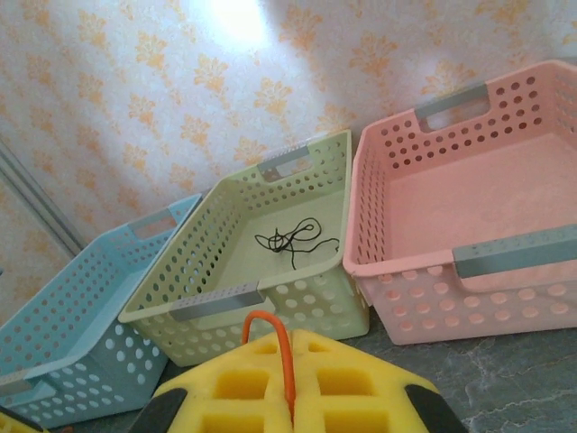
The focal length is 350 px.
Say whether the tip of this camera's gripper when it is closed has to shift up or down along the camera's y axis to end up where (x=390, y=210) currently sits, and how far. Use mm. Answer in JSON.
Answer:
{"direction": "up", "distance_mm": 39}

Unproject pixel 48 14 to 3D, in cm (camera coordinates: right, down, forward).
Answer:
(-35.8, -29.1, 51.3)

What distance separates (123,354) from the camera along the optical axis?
0.299 meters

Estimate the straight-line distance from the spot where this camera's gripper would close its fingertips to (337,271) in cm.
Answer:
14.8

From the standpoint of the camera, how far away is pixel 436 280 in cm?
20.6

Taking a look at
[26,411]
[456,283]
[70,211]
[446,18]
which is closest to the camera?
[456,283]

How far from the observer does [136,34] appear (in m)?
0.491

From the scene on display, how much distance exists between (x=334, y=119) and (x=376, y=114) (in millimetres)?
56

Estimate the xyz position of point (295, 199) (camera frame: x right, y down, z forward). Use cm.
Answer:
(0.5, -2.0, 52.6)

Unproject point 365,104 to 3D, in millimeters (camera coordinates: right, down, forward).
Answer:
(95, -141, 453)

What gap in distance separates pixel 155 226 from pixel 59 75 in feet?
0.967

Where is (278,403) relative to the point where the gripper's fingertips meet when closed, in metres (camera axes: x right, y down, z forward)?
(-0.003, -0.003, -0.034)

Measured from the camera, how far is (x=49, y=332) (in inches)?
17.30

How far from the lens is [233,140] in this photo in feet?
1.763

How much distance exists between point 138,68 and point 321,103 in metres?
0.279

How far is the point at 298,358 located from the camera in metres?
0.074

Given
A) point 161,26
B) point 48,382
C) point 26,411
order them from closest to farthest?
point 48,382 < point 26,411 < point 161,26

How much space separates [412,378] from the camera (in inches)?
2.60

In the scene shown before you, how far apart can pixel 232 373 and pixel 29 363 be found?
0.468m

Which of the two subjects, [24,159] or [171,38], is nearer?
[171,38]

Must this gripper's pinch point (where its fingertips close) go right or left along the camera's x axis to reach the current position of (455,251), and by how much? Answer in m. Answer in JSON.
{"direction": "right", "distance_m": 0.088}

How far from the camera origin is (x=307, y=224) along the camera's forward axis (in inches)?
18.31

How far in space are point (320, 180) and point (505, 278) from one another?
0.329 metres

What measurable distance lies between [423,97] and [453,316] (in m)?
0.298

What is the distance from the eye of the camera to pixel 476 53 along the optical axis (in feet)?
1.278

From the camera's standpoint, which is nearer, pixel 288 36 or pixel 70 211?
pixel 288 36
